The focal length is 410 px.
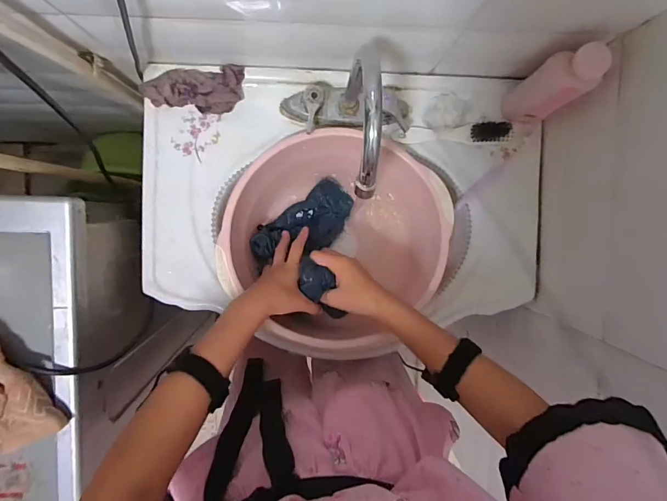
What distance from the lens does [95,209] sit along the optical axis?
63.0 centimetres

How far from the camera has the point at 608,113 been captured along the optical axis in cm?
51.4

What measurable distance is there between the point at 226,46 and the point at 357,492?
0.597m

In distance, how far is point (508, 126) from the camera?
636 millimetres

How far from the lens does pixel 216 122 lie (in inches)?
24.52

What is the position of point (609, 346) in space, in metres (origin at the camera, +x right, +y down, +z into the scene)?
(0.339, 0.118, 0.504)

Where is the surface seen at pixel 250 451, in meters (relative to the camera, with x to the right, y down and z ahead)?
(-0.100, 0.241, 0.493)

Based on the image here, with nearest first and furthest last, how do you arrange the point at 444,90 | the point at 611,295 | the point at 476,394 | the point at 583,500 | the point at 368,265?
the point at 583,500 → the point at 476,394 → the point at 611,295 → the point at 444,90 → the point at 368,265

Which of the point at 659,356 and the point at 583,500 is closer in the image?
the point at 583,500

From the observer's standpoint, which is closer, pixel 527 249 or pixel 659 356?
pixel 659 356

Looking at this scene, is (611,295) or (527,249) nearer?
(611,295)

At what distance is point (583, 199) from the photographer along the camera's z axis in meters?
0.561

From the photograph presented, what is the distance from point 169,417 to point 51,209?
0.968 feet

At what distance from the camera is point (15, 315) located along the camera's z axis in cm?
50.3

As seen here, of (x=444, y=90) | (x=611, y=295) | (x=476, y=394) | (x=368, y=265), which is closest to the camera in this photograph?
(x=476, y=394)

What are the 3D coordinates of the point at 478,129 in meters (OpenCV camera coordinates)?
(0.227, -0.189, 0.643)

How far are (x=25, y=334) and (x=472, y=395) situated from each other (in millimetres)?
526

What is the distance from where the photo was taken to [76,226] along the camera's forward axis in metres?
0.498

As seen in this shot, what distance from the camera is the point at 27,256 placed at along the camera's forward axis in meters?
0.498

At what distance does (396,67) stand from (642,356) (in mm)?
483

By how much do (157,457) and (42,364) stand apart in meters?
0.259

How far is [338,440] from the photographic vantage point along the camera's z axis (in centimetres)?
45.6

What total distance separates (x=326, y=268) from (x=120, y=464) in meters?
0.308
